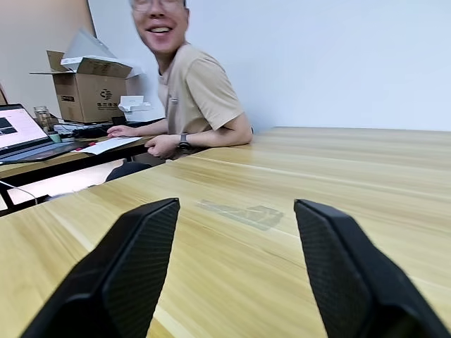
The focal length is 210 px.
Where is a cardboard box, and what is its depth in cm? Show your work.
Position in the image: (82, 101)
Opposite edges: (73, 120), (84, 57)
Size in pixels = √((84 − 73)² + (120 − 57)²) = 64 px
Real size ≈ 30.1 cm
Depth = focal length × real size / size in pixels = 210 × 30.1 / 64 = 98.8 cm
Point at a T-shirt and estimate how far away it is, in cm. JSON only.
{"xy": [196, 93], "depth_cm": 70.1}
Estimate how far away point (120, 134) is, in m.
0.898
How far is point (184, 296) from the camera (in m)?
0.189
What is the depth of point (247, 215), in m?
0.306
